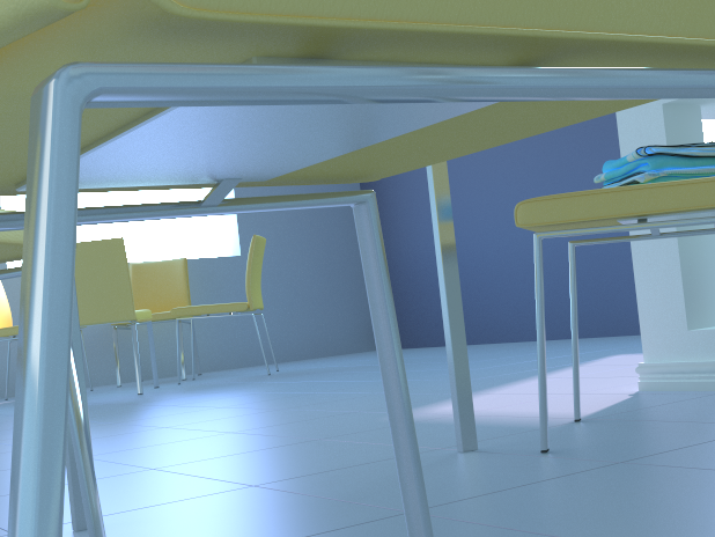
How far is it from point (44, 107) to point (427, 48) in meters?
0.17

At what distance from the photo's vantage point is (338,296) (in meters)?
6.92

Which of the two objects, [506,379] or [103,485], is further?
[506,379]

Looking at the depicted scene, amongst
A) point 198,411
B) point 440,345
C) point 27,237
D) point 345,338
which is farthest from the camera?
point 345,338

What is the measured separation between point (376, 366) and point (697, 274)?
267cm

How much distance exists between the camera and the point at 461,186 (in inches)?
245

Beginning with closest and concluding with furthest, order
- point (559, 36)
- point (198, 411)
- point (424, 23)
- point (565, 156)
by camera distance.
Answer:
point (424, 23) → point (559, 36) → point (198, 411) → point (565, 156)

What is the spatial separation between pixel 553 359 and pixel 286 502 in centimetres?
268

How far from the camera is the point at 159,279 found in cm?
597

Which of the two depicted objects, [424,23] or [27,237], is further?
[424,23]

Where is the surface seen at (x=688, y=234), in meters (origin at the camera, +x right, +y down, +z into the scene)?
(0.57, -0.06, 1.80)

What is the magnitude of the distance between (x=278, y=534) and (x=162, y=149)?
0.69 meters

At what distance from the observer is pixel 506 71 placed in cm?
40

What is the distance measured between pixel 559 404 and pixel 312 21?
195cm

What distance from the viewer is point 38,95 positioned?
31 cm

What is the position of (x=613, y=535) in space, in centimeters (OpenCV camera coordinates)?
(24, 25, 97)

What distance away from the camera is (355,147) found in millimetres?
621

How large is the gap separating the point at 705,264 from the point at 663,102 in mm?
365

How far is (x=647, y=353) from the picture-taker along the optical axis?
2317mm

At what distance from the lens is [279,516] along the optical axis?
48.7 inches

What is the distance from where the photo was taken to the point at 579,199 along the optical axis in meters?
1.51

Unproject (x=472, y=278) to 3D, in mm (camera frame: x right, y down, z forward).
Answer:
(690, 60, 6180)
